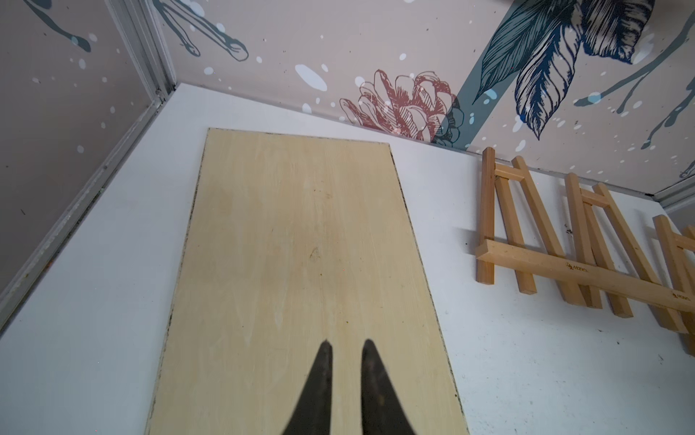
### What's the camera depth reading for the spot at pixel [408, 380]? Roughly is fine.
approx. 27 cm

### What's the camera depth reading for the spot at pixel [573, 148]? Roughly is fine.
approx. 56 cm

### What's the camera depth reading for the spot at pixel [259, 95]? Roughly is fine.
approx. 48 cm

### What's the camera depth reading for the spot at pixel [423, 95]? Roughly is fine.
approx. 48 cm

